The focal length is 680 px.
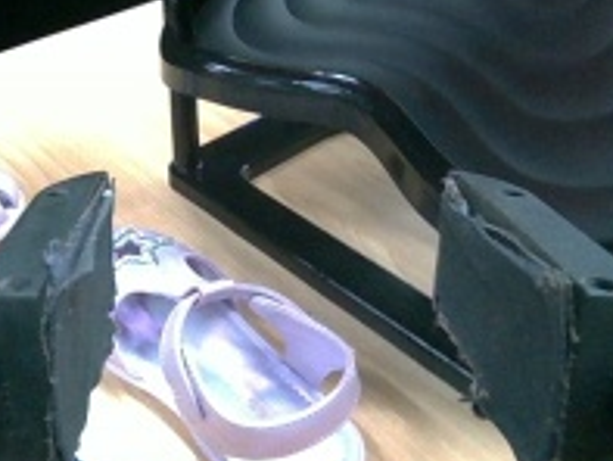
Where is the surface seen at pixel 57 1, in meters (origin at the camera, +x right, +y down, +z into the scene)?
(-0.427, -0.392, 1.095)

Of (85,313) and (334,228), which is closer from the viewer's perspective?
(85,313)

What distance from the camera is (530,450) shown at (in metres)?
0.09

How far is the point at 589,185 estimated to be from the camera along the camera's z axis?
25.5cm

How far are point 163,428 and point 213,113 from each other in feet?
0.86

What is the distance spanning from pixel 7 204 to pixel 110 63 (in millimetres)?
225

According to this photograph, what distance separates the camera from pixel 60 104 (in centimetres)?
49.5

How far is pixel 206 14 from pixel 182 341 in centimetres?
19.1

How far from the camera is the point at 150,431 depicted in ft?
0.95

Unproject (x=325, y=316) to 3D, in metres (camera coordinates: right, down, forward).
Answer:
(0.008, 0.042, 0.347)

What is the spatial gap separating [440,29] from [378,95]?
0.05 meters

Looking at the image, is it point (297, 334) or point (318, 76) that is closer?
point (297, 334)

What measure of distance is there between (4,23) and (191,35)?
85.6 cm

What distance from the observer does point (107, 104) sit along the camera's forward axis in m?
0.49

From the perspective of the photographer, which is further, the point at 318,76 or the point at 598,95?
the point at 318,76

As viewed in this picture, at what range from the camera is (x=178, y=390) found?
0.820ft

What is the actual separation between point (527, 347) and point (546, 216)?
1.8 centimetres

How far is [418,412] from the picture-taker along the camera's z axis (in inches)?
12.10

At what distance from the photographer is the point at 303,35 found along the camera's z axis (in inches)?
13.13

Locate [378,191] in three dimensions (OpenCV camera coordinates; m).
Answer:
(0.043, -0.024, 0.426)

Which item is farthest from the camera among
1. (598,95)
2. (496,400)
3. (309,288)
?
(309,288)

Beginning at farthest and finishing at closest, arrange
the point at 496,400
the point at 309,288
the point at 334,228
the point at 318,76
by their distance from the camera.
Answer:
the point at 334,228 → the point at 309,288 → the point at 318,76 → the point at 496,400

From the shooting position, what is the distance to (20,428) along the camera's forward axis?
71mm
